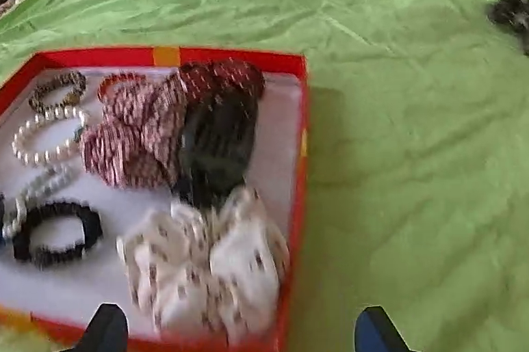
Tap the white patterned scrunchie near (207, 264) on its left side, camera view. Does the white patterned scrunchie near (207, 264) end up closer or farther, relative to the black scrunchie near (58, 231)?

farther

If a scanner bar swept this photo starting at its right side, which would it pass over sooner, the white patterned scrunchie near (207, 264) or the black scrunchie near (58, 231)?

the white patterned scrunchie

